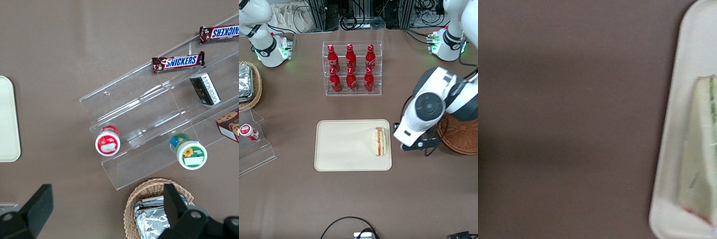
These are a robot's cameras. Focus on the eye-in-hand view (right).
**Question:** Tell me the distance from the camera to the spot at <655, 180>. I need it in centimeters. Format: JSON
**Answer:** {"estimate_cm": 39.4}

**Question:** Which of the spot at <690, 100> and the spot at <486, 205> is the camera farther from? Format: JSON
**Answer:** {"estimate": "spot at <486, 205>"}

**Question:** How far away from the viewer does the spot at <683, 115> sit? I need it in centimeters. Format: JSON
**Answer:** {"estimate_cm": 36.8}

